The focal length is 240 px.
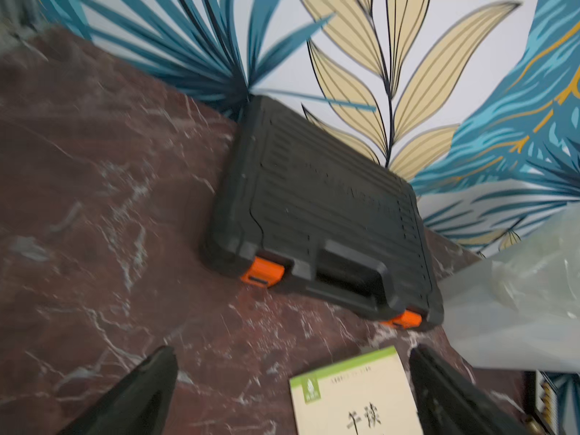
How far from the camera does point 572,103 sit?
0.398m

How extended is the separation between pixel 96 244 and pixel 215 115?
26.9cm

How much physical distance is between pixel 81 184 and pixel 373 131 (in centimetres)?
44.9

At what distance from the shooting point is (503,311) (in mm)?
380

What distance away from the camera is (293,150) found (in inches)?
14.13

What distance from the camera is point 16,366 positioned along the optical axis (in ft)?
0.628

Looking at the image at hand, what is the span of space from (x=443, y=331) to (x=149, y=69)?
27.03 inches

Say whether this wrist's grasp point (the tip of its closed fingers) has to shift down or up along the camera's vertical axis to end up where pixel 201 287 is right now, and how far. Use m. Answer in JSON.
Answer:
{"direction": "down", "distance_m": 0.026}

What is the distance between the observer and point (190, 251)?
0.976 ft

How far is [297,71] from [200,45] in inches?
5.97

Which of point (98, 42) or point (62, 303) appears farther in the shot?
point (98, 42)

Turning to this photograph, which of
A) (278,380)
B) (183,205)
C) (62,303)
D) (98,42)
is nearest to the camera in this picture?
(62,303)

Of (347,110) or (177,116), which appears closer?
(177,116)

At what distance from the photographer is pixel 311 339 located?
324 mm

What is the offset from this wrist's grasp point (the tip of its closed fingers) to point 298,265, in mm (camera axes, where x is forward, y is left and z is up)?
(178, -8, -1)

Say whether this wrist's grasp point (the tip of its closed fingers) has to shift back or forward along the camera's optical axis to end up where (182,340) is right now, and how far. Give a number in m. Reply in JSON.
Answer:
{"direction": "forward", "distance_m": 0.157}

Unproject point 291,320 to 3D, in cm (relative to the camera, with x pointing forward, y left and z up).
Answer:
(32.2, -0.2, -12.7)

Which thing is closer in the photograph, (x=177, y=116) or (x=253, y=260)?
(x=253, y=260)

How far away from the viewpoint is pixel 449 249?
0.638 m

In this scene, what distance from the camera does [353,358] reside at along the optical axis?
1.054 ft

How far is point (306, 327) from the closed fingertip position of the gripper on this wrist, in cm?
25.0

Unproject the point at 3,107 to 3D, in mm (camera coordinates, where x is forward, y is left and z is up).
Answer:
(268, 313, 113)

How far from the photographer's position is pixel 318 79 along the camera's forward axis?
396 mm

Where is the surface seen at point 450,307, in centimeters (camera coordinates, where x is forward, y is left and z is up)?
(46.3, -30.7, -16.1)

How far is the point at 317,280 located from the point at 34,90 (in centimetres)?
40.4

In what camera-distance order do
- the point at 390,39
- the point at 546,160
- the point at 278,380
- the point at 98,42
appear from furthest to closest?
the point at 546,160, the point at 98,42, the point at 390,39, the point at 278,380

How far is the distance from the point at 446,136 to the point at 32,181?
23.96 inches
